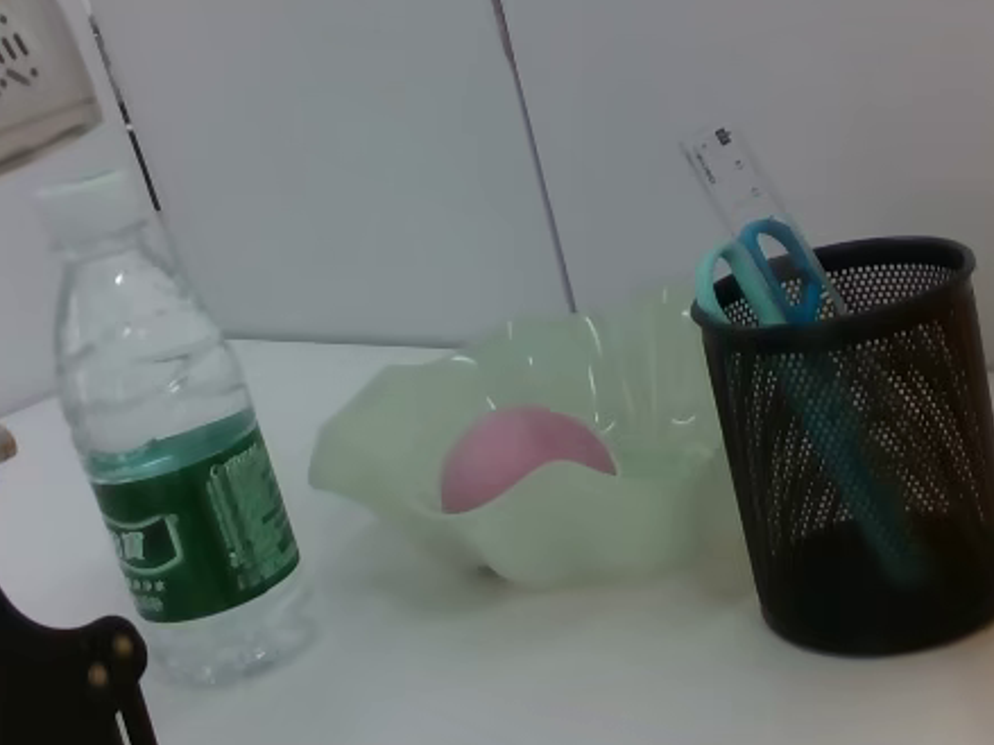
**Width of the bottle please. Use centimeters. Just the number.**
5.8

**How far are the bottle at (150,377) and the pen holder at (890,374) from each other, in centimeters? Just the number.**
24.1

**Which one's nearer, the pen holder or the bottle?**
pen holder

**What does the pen holder measure across, in centimeters? Just the number.**
7.7

**Estimate the actual length of the bottle. Use centimeters. Just the number.**
17.7

**Estimate the physical length of the pen holder from the picture. Use centimeters. Just the number.**
13.2

